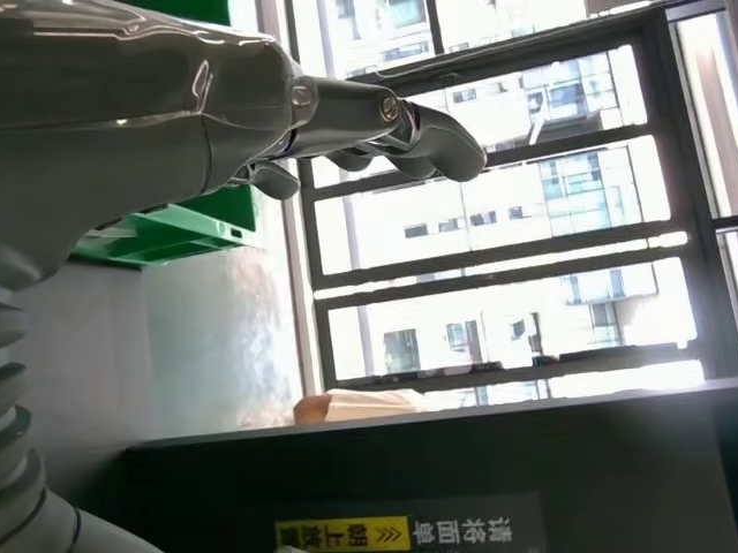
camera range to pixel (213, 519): 12.4 inches.
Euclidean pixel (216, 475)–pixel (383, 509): 4.4 inches.
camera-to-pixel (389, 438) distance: 11.7 inches.
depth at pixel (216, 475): 12.5 inches.
